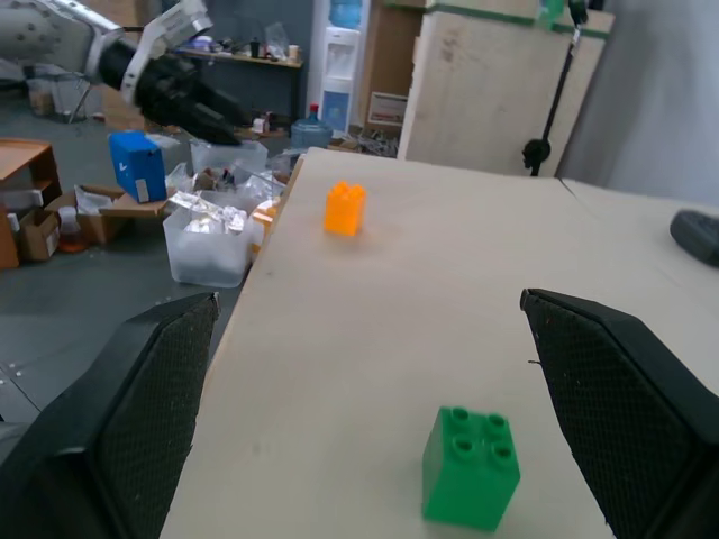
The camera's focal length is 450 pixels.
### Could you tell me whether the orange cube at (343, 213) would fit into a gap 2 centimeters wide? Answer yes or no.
No

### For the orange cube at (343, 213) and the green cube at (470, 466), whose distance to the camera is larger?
orange cube

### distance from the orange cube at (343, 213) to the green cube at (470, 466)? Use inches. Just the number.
11.2

